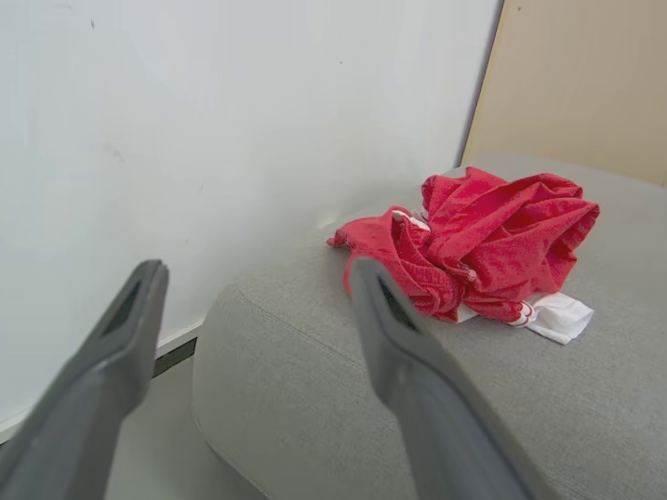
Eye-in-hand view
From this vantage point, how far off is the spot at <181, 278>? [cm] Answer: 76.7
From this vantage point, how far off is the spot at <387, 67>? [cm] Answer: 107.6
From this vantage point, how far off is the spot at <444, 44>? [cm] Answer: 127.8
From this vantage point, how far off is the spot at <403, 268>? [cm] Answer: 43.5
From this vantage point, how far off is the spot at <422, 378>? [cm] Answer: 7.8
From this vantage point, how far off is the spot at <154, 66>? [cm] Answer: 57.5
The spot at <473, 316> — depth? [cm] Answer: 49.0
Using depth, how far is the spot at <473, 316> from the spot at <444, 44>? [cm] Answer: 101.9
